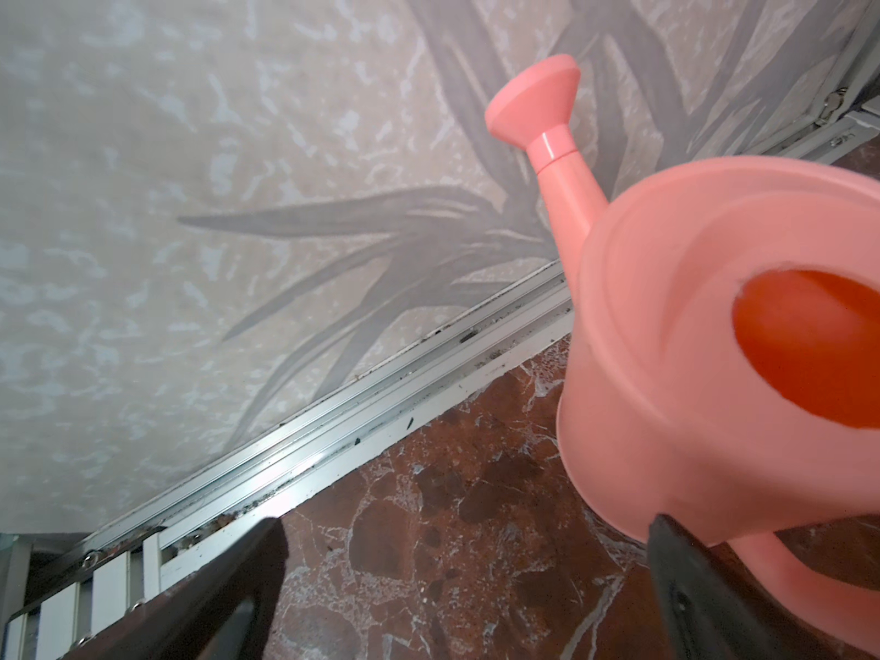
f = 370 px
Query: Exercise: find the lateral displacement from the fingertips to the pink watering can located at x=738, y=372. Answer in centimetres. Reply in plain English.
Result: 6.1 centimeters right, more or less.
Query: how far ahead along the gripper direction is the pink watering can located at x=738, y=372
Answer in centimetres. Reply in plain English.
Result: Approx. 0.7 centimeters.
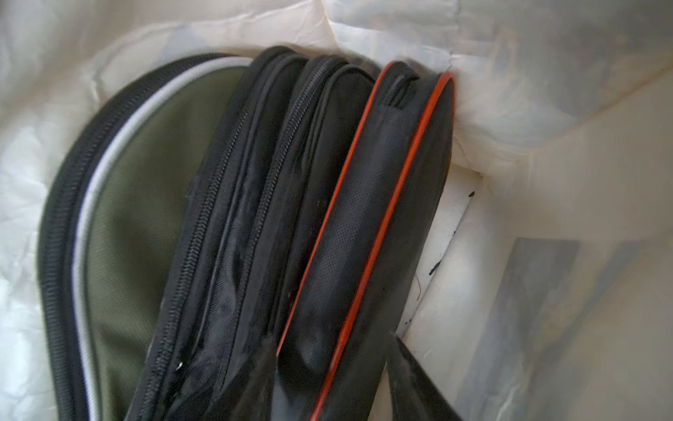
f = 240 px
Query: Exercise: find the lateral displacement from the fingertips to the red-edged case located at x=364, y=225. Answer in centimetres. Reply in plain English.
Result: 1.4 centimeters right, more or less.
Query: how far ahead along the gripper direction is the red-edged case located at x=364, y=225
Answer in centimetres. Reply in plain English.
Result: Approx. 2.6 centimeters.
